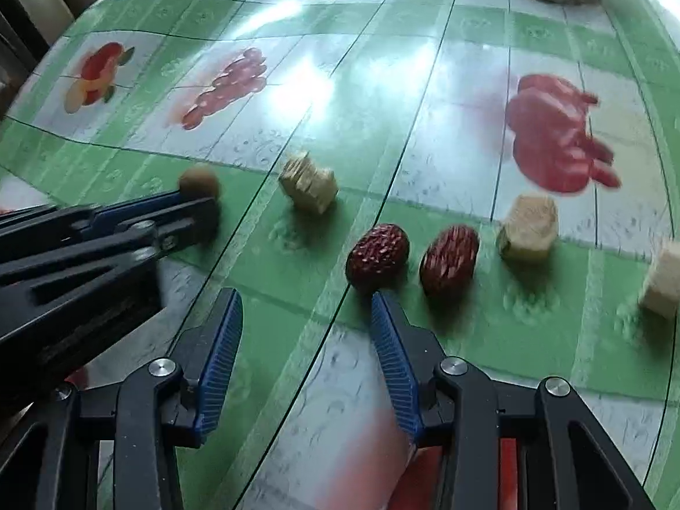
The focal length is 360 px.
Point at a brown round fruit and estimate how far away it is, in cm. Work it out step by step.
Position in the image: (376, 258)
Edge pixels: (350, 283), (404, 233)
Apparent size = √((404 - 350)² + (283 - 233)²) = 74 px
Physical size ≈ 2.7 cm
Distance = focal length · physical size / apparent size = 360 · 2.7 / 74 = 13.1 cm
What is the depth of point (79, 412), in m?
0.058
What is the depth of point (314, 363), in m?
0.123
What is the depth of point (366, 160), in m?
0.170
